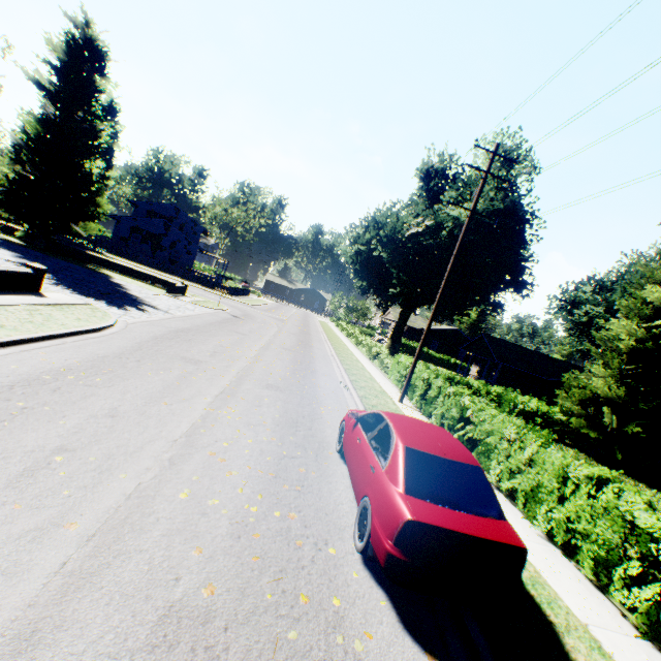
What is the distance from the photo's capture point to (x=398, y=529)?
3.89 metres

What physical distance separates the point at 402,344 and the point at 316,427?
4390cm

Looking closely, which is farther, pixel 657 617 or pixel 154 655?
pixel 657 617

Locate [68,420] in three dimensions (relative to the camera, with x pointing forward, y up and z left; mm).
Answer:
(5250, -1436, 4159)

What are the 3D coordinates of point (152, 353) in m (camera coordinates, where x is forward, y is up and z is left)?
(9.87, -0.69, 5.32)

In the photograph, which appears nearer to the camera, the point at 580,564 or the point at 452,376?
the point at 580,564

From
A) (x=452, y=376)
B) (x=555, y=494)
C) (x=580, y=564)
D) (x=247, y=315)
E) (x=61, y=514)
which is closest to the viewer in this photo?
(x=61, y=514)

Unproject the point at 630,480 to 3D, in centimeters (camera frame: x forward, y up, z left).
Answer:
(1577, -717, -1431)

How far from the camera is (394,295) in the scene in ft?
116

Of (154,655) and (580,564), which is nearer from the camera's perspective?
(154,655)

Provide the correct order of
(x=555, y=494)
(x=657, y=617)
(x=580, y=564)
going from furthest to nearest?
1. (x=555, y=494)
2. (x=580, y=564)
3. (x=657, y=617)

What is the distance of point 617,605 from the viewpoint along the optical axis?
5379 mm

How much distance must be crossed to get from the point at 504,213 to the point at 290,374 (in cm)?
2837

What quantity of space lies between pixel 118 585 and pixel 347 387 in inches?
462

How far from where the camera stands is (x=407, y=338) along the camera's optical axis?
60.7m

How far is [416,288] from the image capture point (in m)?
34.8

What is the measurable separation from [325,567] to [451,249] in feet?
98.0

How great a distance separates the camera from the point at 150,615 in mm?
2928

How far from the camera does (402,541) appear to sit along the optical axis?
387 centimetres

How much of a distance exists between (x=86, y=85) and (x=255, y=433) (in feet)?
94.2

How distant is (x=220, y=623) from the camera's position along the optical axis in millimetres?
3066

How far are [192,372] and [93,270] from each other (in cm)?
1877

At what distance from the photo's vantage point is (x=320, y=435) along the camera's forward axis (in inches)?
326
